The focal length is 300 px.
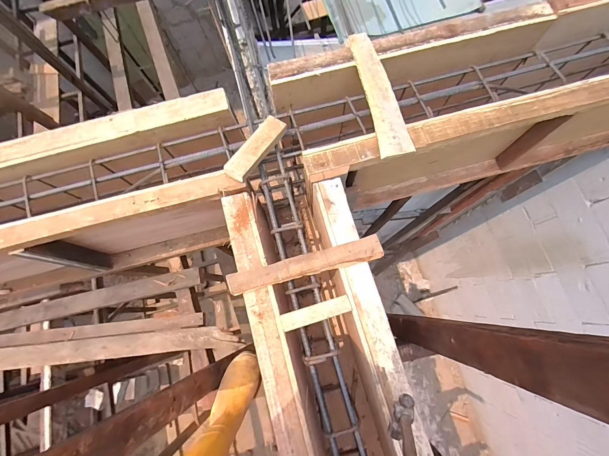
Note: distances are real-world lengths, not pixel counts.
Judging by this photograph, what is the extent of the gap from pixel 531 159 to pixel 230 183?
1.064m

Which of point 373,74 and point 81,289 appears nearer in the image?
point 373,74

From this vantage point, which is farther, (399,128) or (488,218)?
(488,218)

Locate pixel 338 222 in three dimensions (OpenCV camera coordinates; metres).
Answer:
(0.078, -0.013, 0.687)

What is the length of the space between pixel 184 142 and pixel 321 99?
1.336ft

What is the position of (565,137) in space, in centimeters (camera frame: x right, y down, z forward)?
(93.1, -32.4, 106.2)

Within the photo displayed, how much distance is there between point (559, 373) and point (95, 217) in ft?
2.897

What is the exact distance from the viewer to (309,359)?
65.4 cm

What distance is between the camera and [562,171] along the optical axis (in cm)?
146.1

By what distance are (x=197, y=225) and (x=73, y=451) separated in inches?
29.60

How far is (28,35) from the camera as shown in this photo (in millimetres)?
1985

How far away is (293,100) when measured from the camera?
2.824ft

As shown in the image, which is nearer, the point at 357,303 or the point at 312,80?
the point at 357,303

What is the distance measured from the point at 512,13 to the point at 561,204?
114.1 cm

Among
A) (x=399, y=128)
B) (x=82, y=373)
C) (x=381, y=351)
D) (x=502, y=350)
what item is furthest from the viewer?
(x=82, y=373)

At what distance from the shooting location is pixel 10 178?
770mm

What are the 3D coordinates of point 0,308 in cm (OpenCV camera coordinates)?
(-98.9, 26.4, 97.1)

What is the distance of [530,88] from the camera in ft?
3.232

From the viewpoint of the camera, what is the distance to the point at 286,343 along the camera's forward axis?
2.067 ft

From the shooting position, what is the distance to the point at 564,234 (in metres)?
1.547

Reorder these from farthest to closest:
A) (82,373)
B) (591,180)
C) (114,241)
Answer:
(591,180) > (82,373) > (114,241)

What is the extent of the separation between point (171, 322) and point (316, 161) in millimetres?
722

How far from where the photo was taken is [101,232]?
35.18 inches
